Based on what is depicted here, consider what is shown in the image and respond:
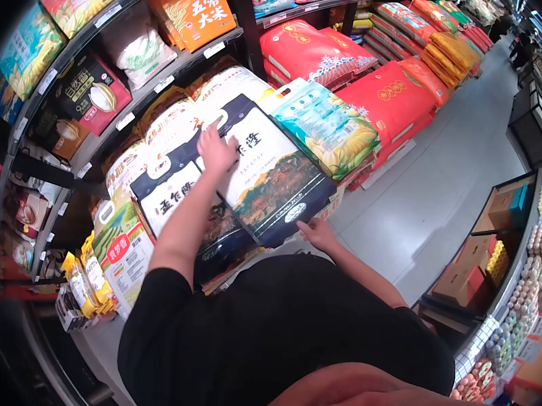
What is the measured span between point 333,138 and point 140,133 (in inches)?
42.61

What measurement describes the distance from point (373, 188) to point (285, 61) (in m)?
1.189

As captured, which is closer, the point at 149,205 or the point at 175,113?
the point at 149,205

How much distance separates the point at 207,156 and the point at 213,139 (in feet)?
0.166

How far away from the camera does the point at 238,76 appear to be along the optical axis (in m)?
1.017

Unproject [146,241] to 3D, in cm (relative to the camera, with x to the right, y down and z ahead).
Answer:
(-39.3, 11.9, 56.2)

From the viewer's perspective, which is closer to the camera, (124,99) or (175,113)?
(124,99)

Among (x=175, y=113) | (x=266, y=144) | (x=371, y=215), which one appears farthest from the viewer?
(x=371, y=215)

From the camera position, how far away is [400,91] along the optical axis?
0.819 meters

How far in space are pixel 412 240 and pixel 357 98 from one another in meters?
1.288

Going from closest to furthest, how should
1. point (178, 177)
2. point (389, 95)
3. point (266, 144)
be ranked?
point (266, 144), point (178, 177), point (389, 95)

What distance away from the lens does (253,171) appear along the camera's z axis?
0.609 meters

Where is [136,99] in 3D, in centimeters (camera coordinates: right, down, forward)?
(-61.7, -46.5, 71.4)

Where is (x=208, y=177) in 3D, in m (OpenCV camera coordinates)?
(-0.152, -0.061, 0.488)

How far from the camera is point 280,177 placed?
59.6 cm

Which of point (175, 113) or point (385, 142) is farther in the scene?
point (175, 113)

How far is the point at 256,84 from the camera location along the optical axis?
101.7 centimetres

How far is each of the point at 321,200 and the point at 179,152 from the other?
1.740 feet

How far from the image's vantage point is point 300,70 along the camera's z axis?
845mm

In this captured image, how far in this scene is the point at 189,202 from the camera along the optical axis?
0.426 metres

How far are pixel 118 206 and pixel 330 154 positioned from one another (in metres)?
0.766

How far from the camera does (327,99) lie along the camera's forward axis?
69.1cm

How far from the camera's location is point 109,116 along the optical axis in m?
0.667
